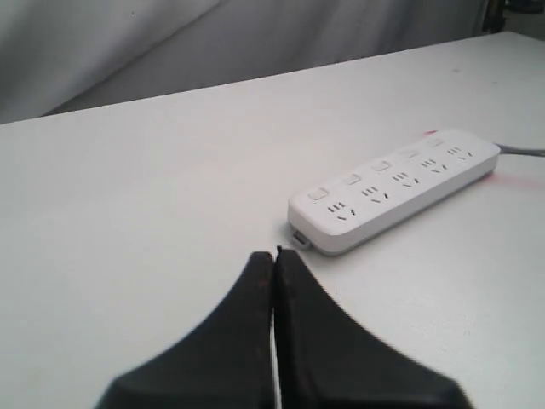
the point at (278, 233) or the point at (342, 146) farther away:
the point at (342, 146)
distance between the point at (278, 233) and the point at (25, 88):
0.611 m
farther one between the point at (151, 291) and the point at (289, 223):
the point at (289, 223)
